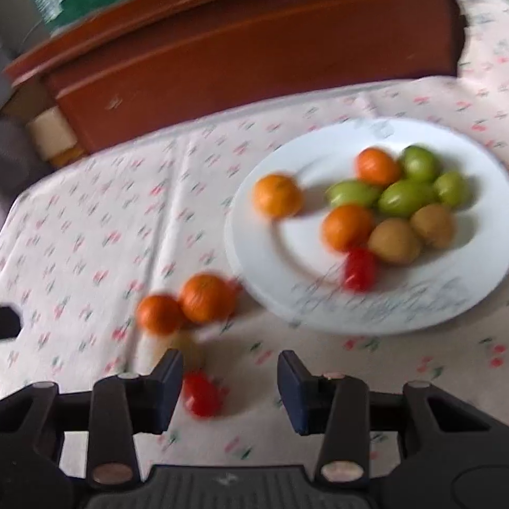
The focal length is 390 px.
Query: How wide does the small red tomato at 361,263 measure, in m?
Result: It's about 0.019m across.
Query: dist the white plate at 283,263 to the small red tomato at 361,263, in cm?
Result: I'd say 5.4cm.
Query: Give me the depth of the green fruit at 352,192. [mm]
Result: 238mm or so.
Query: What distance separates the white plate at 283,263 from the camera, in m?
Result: 0.244m from the camera.
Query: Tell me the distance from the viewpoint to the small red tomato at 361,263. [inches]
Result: Roughly 8.1in.
